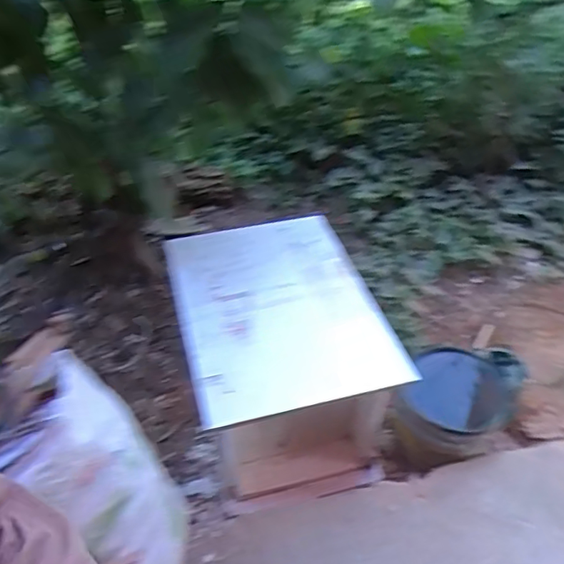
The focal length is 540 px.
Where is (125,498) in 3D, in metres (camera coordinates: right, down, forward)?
(-0.310, 0.429, 1.064)

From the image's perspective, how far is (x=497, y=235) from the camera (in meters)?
2.512

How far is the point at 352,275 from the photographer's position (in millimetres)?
1776

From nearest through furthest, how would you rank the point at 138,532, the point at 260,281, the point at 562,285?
the point at 138,532
the point at 260,281
the point at 562,285

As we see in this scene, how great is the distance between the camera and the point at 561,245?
2.494 m

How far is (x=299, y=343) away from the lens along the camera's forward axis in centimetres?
153.7

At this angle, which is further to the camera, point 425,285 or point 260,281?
point 425,285

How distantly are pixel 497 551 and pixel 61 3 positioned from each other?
244.9 cm

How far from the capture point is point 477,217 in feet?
8.402

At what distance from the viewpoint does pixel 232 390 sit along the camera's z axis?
1.397 m

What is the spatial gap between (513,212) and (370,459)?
4.751 ft

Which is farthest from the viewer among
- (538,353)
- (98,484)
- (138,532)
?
(538,353)

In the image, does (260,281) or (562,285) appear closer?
(260,281)

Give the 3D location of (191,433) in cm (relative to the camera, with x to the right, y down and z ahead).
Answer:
(-32.3, 54.3, 192.5)

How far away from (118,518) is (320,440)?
2.684 feet

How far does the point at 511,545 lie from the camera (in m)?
1.394

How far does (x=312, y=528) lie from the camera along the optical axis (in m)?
1.454

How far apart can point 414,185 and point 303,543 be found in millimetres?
1905

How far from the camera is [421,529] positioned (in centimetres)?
143.8

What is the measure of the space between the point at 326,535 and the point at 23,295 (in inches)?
76.98

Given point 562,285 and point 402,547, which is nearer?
point 402,547

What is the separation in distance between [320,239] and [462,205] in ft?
3.485

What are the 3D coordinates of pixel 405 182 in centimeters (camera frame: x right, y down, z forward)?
(63.8, -51.6, 278.2)
